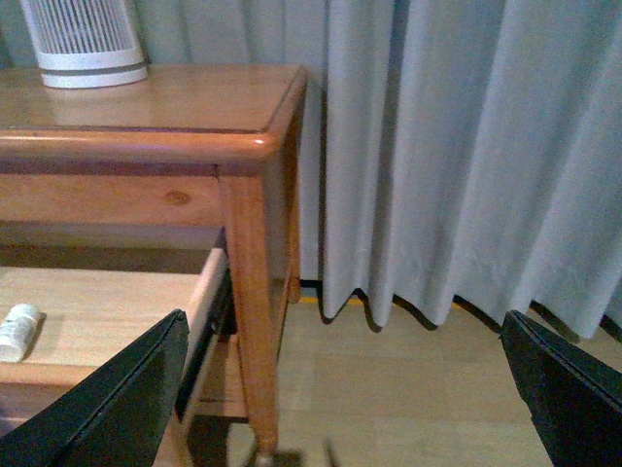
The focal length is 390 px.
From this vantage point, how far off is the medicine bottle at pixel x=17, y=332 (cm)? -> 33.8 cm, roughly.
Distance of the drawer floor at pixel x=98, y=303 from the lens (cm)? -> Estimated at 40.2 cm.
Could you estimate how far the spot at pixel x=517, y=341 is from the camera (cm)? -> Close to 9.4 cm.
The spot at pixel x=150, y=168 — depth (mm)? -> Estimated at 338 mm.
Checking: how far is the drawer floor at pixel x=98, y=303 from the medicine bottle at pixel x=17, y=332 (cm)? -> 7.5 cm or so.
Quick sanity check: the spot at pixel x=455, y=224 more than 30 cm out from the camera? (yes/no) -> Yes
